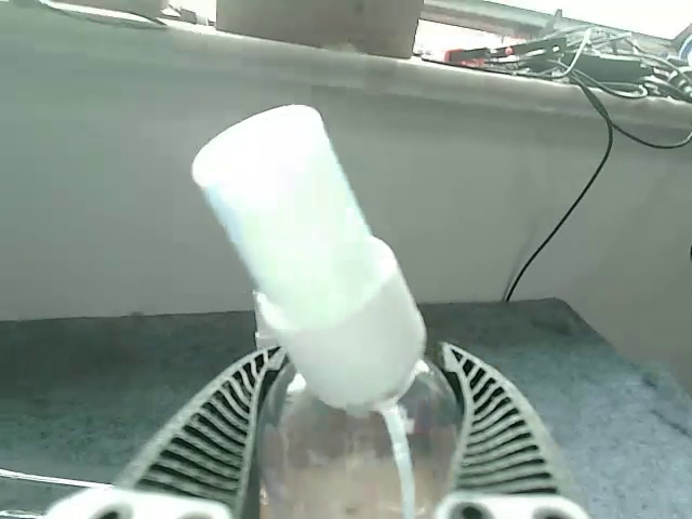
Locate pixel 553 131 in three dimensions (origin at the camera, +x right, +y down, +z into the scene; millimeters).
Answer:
(205, -136, 517)

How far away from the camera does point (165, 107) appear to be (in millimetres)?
407

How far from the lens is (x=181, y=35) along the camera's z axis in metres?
0.374

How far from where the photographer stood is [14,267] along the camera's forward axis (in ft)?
1.407

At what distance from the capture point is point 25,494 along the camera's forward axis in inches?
11.45

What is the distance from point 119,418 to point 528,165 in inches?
17.83

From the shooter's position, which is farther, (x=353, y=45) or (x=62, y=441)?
(x=353, y=45)

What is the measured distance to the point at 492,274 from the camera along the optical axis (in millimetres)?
586

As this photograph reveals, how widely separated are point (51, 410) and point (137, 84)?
257mm

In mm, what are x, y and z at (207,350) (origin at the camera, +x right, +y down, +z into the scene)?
(-137, 82, 441)

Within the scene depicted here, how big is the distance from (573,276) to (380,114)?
13.41 inches

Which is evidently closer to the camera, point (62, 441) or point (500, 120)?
point (62, 441)

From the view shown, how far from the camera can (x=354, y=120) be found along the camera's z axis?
17.92 inches

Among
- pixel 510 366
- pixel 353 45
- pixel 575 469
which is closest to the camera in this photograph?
pixel 575 469

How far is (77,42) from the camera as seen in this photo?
0.368 meters

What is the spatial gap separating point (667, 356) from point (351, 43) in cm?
67.5

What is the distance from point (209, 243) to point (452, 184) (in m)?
0.255

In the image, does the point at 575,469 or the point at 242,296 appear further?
the point at 242,296

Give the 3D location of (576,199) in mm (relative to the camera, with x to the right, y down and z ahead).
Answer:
(253, -71, 567)

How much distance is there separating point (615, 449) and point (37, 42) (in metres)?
0.547

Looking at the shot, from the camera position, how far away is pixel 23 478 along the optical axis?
0.301 m

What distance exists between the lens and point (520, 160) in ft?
1.715

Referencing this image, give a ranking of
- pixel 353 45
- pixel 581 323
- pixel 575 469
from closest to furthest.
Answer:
pixel 575 469
pixel 353 45
pixel 581 323
